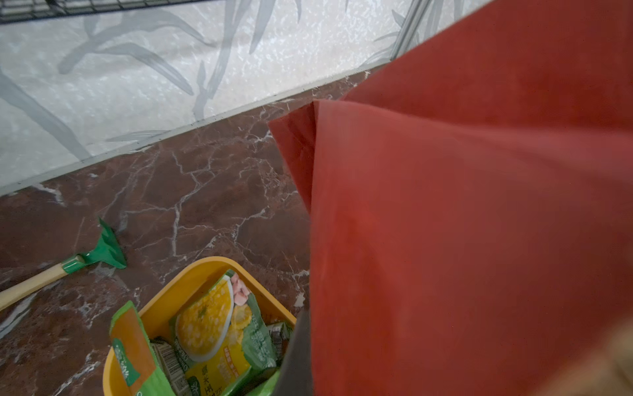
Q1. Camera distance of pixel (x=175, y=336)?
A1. Looks like 284 mm.

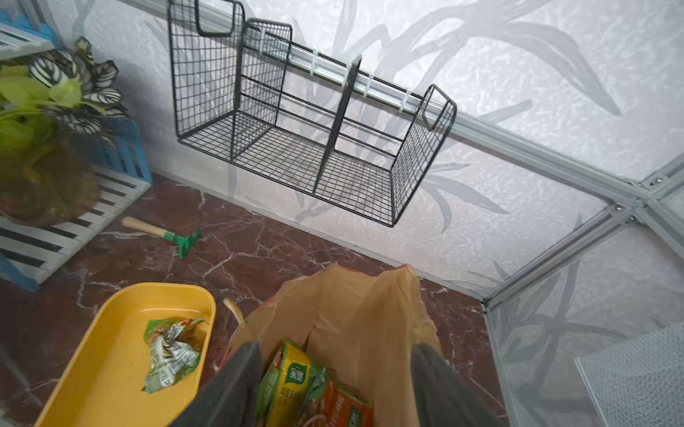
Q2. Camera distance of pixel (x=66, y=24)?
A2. Looks like 490 mm.

